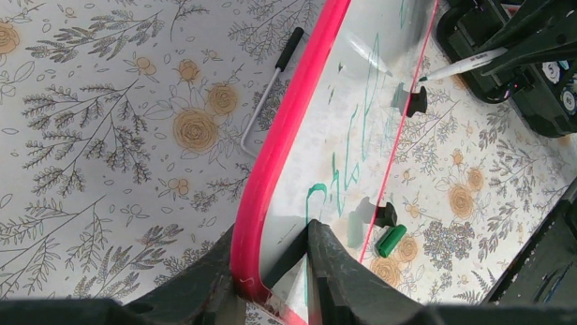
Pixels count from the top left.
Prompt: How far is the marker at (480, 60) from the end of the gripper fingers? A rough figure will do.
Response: 11 in.

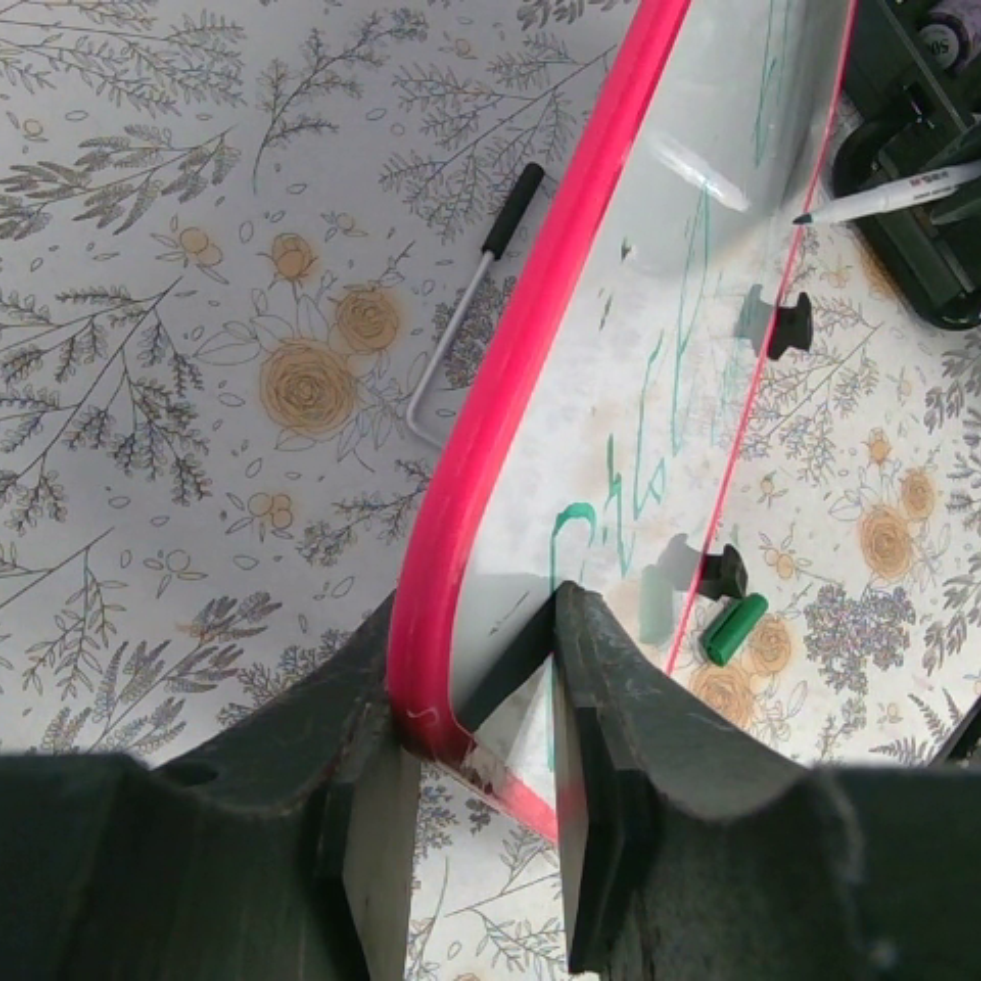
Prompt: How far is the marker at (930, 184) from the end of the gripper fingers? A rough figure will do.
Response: 11 in.

